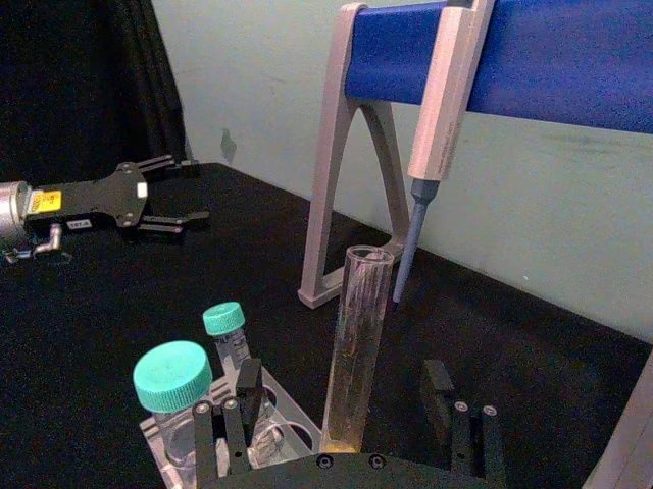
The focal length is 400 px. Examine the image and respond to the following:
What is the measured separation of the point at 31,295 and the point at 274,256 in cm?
29.1

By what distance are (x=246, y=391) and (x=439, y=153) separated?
186mm

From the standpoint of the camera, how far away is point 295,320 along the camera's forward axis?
401mm

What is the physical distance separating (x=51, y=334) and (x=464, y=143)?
464 mm

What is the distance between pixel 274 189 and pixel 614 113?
56.3cm

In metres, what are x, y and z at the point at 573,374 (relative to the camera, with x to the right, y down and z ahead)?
(0.198, 0.103, 0.316)

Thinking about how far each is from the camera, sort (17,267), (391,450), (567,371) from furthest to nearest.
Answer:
(17,267)
(567,371)
(391,450)

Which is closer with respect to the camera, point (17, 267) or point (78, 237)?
point (17, 267)

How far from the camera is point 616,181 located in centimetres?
31.7

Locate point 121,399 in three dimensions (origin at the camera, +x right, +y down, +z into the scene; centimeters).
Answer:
(-16.5, 12.7, 32.5)

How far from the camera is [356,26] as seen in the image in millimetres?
324

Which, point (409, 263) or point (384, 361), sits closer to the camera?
point (409, 263)

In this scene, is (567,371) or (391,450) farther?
(567,371)

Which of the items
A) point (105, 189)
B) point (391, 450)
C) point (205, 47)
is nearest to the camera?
point (391, 450)

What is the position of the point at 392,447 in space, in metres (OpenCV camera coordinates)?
(0.047, 0.141, 0.276)

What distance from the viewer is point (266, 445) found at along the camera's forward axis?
0.220m

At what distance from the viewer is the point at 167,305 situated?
439 mm

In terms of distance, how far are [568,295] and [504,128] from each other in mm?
171

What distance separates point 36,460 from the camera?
28.1 cm

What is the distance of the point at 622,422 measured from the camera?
213mm

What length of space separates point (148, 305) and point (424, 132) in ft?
1.140

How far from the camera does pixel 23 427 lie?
0.308 metres

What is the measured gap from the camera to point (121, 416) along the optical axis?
12.22 inches
